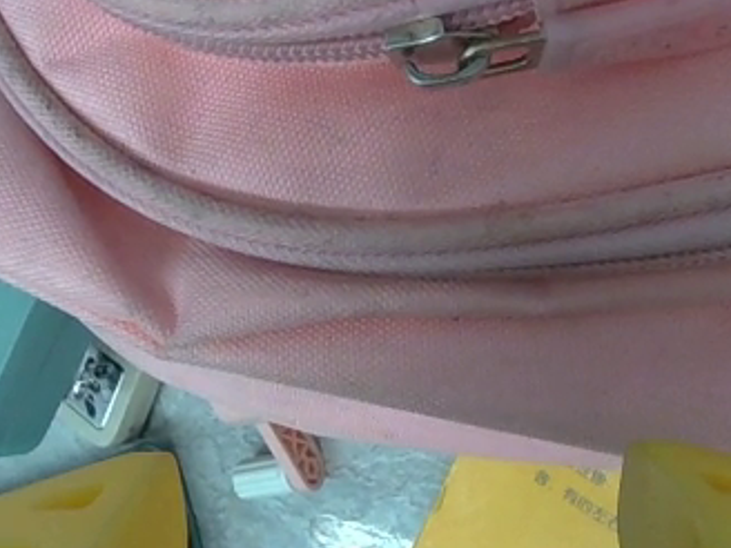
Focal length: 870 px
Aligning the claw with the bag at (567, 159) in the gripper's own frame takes 0.8 in to the right and 1.0 in up.
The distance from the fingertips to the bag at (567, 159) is 1.7 in.
